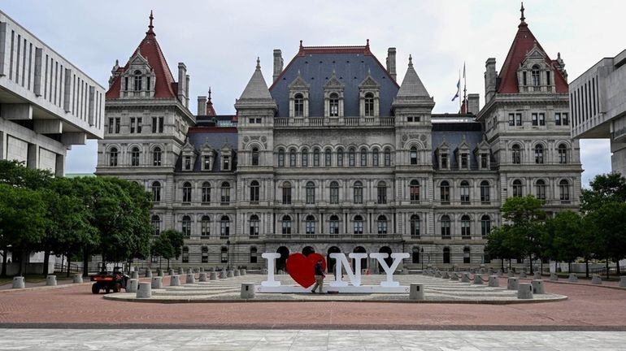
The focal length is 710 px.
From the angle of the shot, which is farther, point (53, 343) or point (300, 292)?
point (300, 292)

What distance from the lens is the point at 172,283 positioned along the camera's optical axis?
4953 centimetres

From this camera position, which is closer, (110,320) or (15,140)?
(110,320)

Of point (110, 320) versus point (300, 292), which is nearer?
point (110, 320)

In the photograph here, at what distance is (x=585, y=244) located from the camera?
62312 mm

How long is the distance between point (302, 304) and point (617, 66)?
55025 mm

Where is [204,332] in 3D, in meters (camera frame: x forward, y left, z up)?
(22.67, 3.49, -5.06)

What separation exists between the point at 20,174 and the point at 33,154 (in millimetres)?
15129

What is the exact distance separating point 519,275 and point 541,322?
5484 centimetres

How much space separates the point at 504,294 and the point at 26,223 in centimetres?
3474

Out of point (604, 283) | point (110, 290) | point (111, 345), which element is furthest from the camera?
point (604, 283)

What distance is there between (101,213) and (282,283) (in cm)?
2180

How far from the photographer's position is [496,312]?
1158 inches

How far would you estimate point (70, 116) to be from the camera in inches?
3002

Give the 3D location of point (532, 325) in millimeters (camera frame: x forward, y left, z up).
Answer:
(24062, -7478, -5119)

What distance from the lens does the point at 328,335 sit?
869 inches

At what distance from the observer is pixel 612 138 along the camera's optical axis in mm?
78375

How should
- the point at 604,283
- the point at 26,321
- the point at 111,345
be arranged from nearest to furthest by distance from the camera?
the point at 111,345 → the point at 26,321 → the point at 604,283

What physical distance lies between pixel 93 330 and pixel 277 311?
28.0 ft

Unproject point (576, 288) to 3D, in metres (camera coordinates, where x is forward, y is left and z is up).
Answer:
(51.09, -19.12, -8.16)

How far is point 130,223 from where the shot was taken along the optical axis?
232 ft

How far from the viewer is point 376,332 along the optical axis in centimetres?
2270

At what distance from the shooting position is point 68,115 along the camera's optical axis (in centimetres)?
7569
